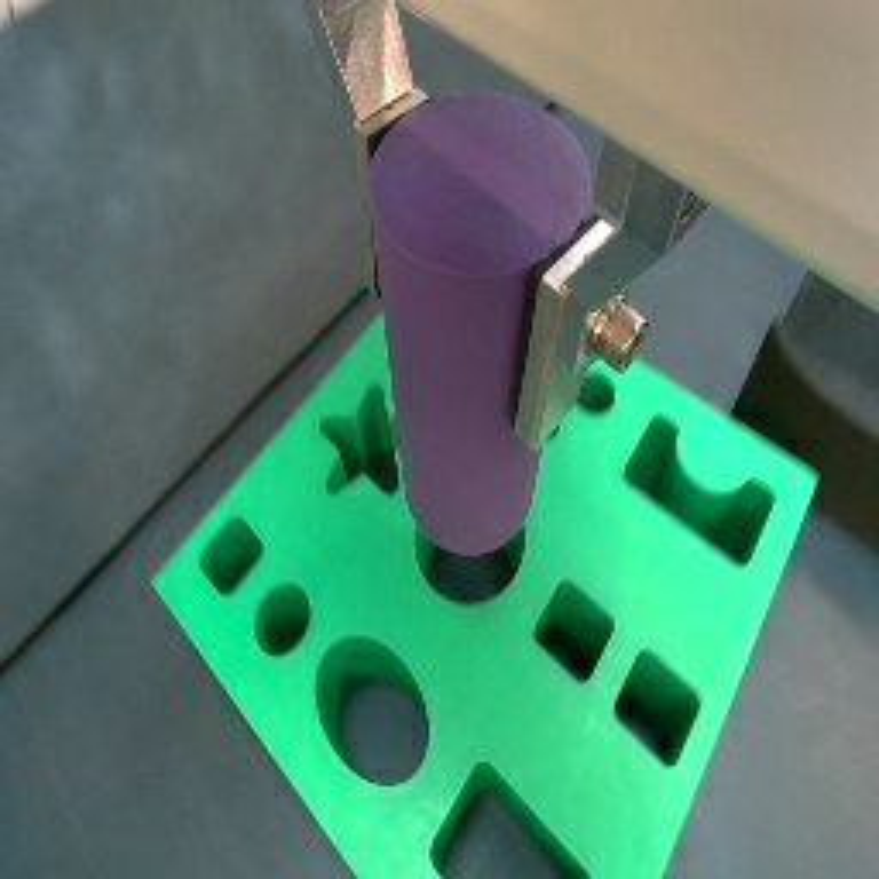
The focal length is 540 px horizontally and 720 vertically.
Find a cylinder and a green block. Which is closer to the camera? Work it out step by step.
Cylinder: pixel (472, 193), depth ≈ 11.6 cm
Green block: pixel (592, 698), depth ≈ 21.8 cm
Comparison: 11.6 < 21.8
Closer: cylinder
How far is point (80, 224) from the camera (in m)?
0.311
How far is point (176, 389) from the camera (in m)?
0.338
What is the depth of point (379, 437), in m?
0.324
